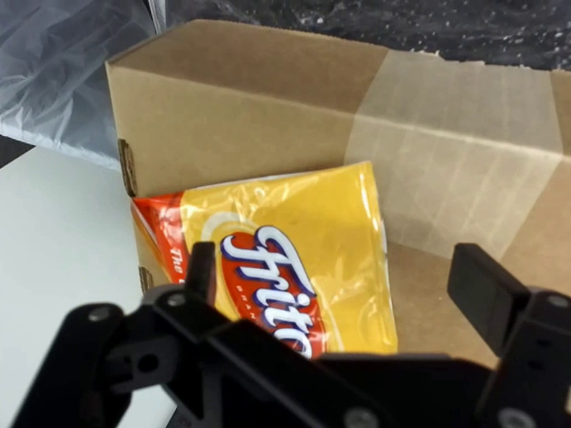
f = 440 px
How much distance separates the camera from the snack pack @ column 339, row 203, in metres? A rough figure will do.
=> 0.19
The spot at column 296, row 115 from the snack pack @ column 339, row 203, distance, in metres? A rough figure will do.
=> 0.04
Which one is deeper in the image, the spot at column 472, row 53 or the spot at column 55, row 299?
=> spot at column 55, row 299
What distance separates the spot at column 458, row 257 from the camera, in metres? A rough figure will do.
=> 0.16
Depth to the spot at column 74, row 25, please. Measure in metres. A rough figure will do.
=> 0.67
